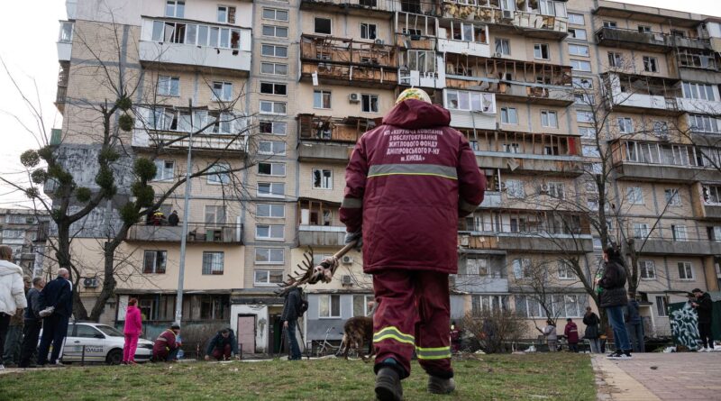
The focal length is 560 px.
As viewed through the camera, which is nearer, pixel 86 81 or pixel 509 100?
pixel 86 81

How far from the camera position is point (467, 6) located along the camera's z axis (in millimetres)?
47875

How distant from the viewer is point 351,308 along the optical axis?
3859 centimetres

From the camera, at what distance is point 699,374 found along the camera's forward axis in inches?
242

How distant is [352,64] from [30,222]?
24339 millimetres

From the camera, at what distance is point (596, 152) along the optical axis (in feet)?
160

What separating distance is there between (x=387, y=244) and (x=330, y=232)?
115ft

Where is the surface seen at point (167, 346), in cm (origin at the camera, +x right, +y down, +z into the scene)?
(-543, 410, 1575)

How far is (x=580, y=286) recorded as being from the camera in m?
44.2

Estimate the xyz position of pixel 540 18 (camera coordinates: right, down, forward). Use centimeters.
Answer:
(1571, -1590, 4900)

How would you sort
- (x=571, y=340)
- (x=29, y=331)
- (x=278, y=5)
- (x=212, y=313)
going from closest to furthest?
(x=29, y=331), (x=571, y=340), (x=212, y=313), (x=278, y=5)

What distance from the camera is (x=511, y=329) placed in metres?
25.8

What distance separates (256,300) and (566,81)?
31.8m

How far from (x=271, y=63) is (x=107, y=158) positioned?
869 inches

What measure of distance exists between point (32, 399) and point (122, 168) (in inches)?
1423

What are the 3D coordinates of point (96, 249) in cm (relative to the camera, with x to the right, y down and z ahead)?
(-1748, 323, 3719)

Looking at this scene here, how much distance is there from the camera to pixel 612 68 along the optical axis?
168ft

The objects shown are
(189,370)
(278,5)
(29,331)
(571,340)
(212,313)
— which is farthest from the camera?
(278,5)

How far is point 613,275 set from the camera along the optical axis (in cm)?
1022

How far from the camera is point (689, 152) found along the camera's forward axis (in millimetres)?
49531

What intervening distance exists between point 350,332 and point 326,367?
13.0 ft

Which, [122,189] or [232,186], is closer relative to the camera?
[232,186]

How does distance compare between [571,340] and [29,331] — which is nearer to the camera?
[29,331]
